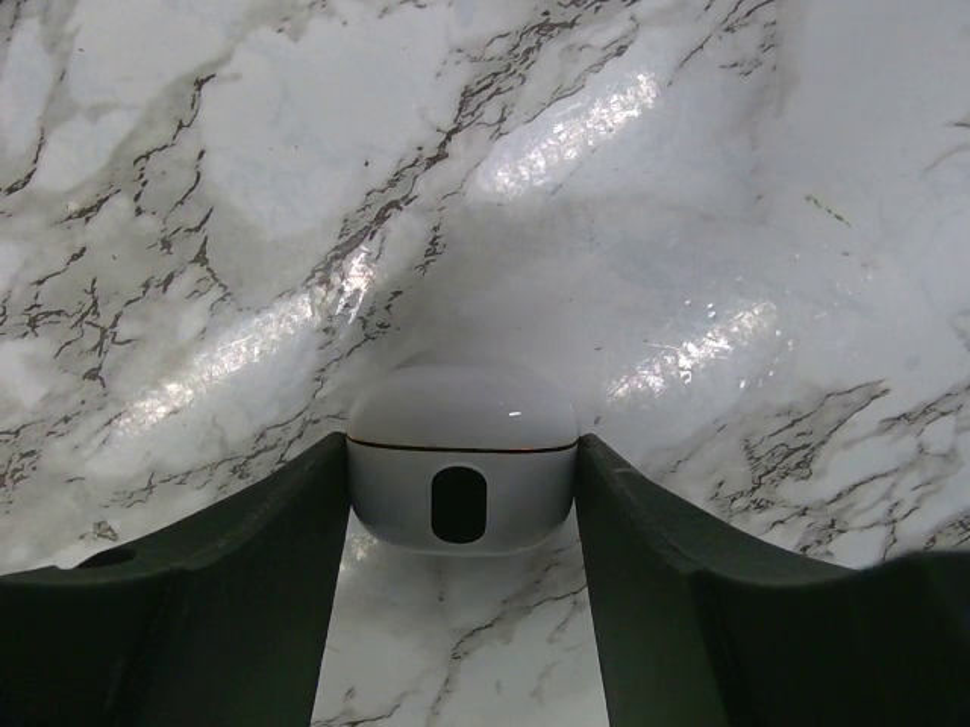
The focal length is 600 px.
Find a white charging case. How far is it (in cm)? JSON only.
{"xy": [459, 450], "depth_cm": 12.7}
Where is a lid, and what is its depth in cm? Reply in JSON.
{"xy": [422, 408], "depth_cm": 12.9}
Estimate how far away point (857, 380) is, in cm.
15.2
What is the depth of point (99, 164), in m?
0.138
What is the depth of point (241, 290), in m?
0.145
